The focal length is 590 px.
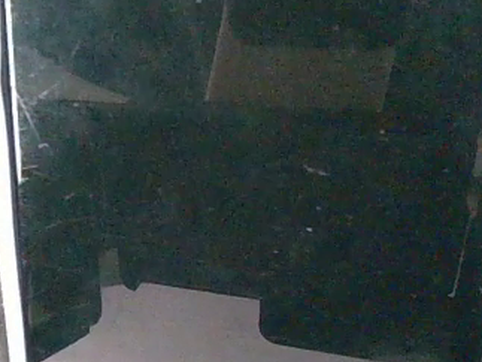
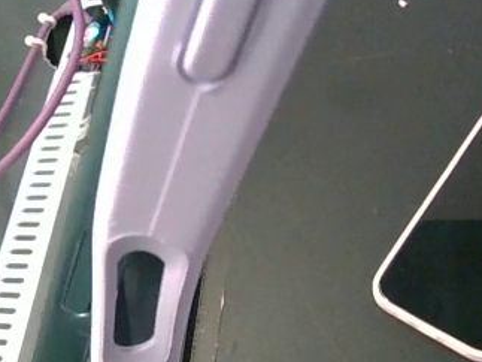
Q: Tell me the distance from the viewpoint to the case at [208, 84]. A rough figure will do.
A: About 5 centimetres.
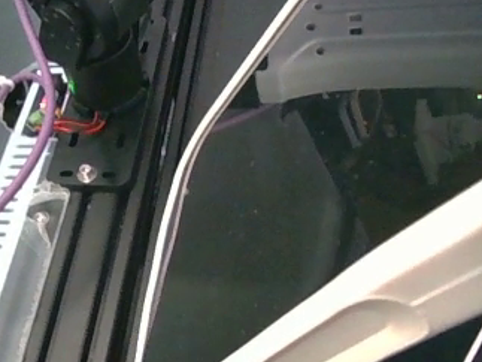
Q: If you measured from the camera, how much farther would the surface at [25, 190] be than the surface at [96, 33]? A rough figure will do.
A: The surface at [25, 190] is farther by 6 centimetres.
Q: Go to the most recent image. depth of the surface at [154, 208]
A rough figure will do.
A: It's about 44 centimetres away.
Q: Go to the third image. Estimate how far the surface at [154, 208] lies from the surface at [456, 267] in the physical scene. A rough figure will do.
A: About 40 centimetres, straight-line.
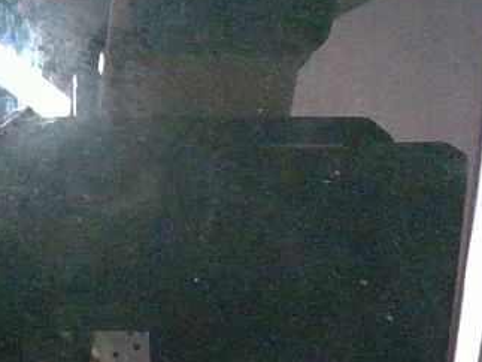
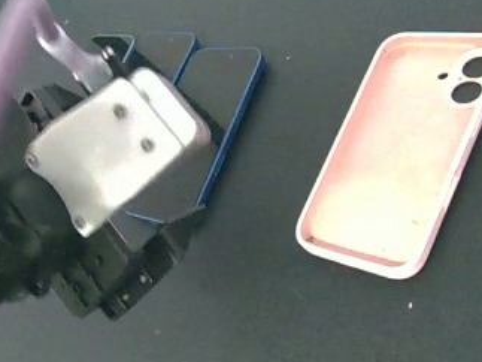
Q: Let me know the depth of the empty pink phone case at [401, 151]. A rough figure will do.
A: 35 centimetres.
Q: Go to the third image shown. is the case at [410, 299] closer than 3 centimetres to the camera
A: No
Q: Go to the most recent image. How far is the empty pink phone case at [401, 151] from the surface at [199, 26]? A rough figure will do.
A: ~23 centimetres
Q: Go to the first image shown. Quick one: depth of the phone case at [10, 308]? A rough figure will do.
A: Approximately 10 centimetres.
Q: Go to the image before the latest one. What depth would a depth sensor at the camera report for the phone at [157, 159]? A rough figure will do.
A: Around 7 centimetres.
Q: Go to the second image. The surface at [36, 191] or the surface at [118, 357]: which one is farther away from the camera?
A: The surface at [36, 191] is the more distant one.
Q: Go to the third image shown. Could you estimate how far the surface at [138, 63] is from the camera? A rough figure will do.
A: Close to 47 centimetres.
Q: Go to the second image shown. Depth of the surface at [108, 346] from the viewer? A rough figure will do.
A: It's roughly 8 centimetres from the lens.
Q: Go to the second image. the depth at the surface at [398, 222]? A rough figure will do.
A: The camera is 36 centimetres from the surface at [398, 222].
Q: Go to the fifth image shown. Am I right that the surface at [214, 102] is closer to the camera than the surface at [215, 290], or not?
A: No
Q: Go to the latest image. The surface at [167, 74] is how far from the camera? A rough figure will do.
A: 48 centimetres, roughly.
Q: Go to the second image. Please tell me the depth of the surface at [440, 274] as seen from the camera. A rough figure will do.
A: About 33 centimetres from the camera.
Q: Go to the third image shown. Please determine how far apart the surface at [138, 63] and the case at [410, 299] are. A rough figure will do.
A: That's roughly 44 centimetres.
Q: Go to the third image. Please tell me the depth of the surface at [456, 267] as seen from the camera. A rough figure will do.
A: I'd estimate 5 centimetres.
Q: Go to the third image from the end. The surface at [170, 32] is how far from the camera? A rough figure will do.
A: I'd estimate 55 centimetres.
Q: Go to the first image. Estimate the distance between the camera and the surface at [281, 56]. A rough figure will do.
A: Roughly 8 centimetres.
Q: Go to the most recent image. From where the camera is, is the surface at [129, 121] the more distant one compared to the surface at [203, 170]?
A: No
